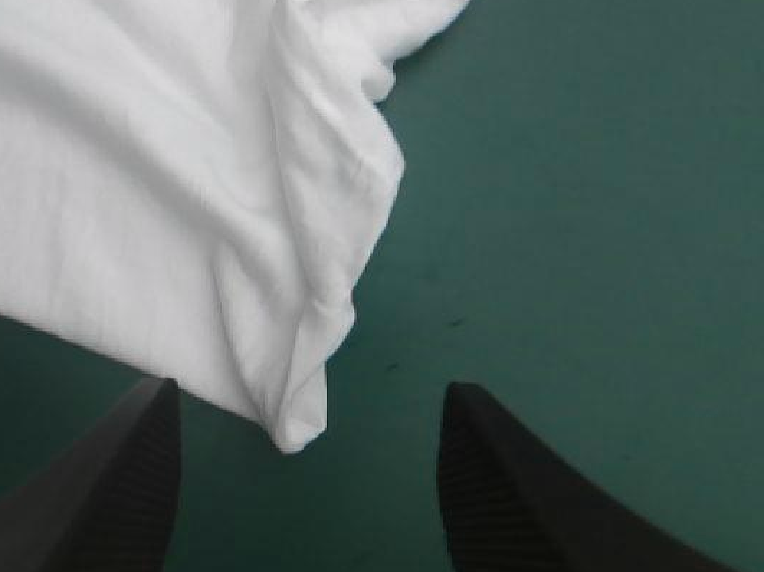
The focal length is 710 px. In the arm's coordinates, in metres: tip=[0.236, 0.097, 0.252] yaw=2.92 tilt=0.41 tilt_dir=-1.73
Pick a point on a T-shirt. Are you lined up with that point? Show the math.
T-shirt: at (89, 135)
Where the gripper would land: (314, 350)
Error right in the image ≈ -0.093 m
Error up in the image ≈ 0.082 m
Image right, in the arm's axes = (cos(yaw), sin(yaw)) = (cos(2.92), sin(2.92)) = (-0.976, 0.220)
Image up, in the arm's axes = (-sin(yaw), cos(yaw)) = (-0.220, -0.976)
Move = error right * image right + error up * image up = -0.093 * (-0.976, 0.220) + 0.082 * (-0.220, -0.976) = (0.073, -0.100) m
Target = tip + move = (0.236, 0.097) + (0.073, -0.100) = (0.309, -0.003) m
Length of the move = sqrt(0.073^2 + (-0.100)^2) = 0.124 m
Lined up (within 0.02 m)? 0.124 >= 0.02, so no
